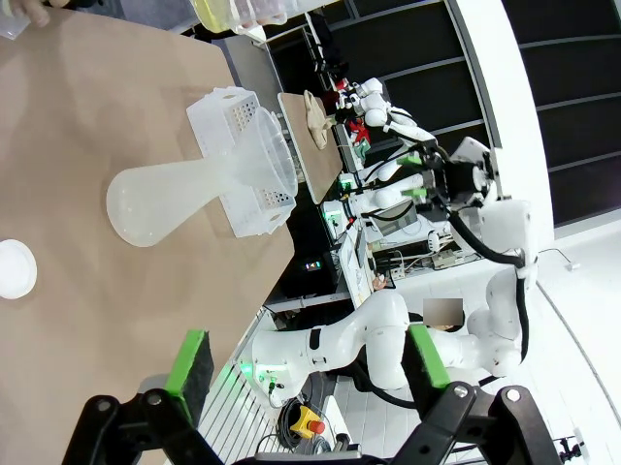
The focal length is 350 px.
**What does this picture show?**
A robot gripper's view of a brown table with a white basket, a translucent funnel-shaped item and a round white object on it, with white robot arms in the background.

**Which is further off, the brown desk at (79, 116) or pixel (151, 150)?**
Pixel (151, 150)

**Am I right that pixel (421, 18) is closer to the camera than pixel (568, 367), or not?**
No

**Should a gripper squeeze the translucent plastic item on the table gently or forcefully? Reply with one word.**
Gently

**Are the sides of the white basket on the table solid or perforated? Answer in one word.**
Perforated

